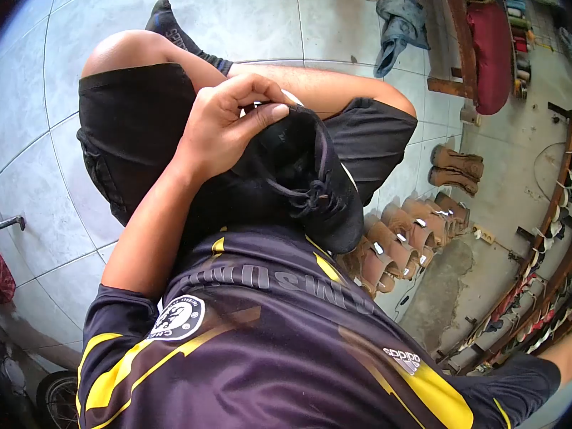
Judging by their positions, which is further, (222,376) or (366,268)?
(366,268)

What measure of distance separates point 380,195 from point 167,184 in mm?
768

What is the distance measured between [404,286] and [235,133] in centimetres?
183.7

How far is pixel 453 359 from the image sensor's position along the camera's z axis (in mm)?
1561

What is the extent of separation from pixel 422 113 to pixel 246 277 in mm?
974

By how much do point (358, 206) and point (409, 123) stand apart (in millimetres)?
180

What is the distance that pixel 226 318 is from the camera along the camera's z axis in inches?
6.06

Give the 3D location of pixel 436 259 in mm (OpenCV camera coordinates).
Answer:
(1353, 423, 1628)

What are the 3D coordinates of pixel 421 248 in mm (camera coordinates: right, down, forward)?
(486, 128, 681)

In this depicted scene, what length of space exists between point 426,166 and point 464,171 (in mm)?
234

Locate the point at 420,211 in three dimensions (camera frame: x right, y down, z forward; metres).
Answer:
(0.594, -0.010, 0.845)

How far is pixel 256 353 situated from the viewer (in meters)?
0.123

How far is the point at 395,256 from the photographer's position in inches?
26.27

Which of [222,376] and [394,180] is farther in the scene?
[394,180]

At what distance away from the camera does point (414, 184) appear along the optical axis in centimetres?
92.2

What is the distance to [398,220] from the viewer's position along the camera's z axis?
77.9 cm

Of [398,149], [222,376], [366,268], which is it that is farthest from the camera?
[366,268]

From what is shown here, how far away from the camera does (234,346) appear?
0.410 feet

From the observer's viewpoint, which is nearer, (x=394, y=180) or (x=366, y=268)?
(x=366, y=268)

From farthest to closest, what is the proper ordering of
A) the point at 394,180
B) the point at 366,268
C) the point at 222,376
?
the point at 394,180 > the point at 366,268 > the point at 222,376

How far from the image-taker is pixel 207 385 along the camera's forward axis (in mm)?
108

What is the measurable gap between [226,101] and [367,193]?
31.9 cm

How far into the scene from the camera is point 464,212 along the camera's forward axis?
0.970 metres
